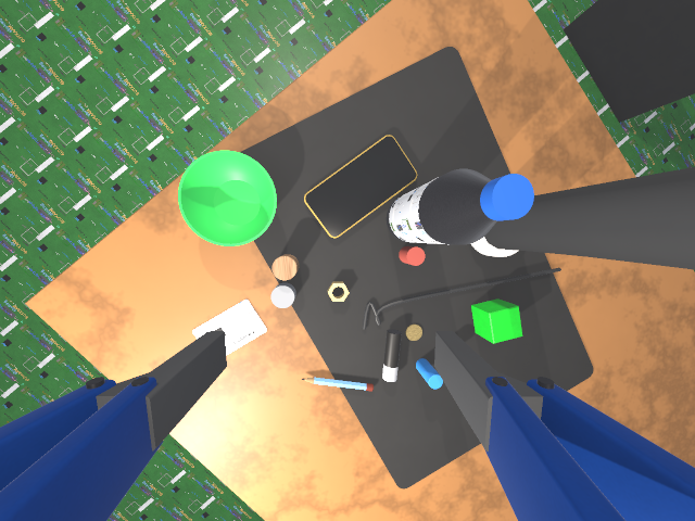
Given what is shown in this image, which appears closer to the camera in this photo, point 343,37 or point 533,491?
point 533,491

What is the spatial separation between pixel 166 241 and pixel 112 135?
124.9 cm

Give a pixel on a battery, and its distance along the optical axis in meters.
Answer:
(391, 355), 0.366 meters

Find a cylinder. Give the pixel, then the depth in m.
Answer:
[285,267], 0.326 m

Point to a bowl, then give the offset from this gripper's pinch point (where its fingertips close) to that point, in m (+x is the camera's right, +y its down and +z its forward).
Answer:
(227, 198), offset (-0.147, -0.127, 0.204)

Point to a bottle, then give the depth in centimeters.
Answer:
(458, 207), 20.4 centimeters

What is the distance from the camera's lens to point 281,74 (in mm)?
1200

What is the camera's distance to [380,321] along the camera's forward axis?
37.6 cm

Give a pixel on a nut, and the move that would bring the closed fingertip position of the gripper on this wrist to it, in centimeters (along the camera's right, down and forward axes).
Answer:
(338, 297), offset (-0.4, 0.6, 22.5)

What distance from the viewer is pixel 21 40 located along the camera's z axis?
1.081 metres

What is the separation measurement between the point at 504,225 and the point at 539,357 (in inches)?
9.70

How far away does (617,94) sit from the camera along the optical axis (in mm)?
1326

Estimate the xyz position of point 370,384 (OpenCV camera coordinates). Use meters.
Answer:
(0.034, 0.181, 0.381)

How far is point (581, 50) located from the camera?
1.319 meters

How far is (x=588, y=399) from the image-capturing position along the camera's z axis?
0.433 metres

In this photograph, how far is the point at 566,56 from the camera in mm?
1339

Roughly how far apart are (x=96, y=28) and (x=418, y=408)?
5.994ft

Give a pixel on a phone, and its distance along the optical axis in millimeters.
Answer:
(361, 187), 353 millimeters

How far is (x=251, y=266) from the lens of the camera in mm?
356

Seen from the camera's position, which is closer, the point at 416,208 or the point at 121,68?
the point at 416,208

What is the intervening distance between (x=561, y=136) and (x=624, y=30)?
145.0 cm

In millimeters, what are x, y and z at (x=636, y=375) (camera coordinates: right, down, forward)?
(487, 193, 440)

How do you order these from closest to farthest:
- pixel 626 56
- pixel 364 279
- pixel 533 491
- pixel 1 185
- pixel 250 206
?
pixel 533 491, pixel 250 206, pixel 364 279, pixel 1 185, pixel 626 56
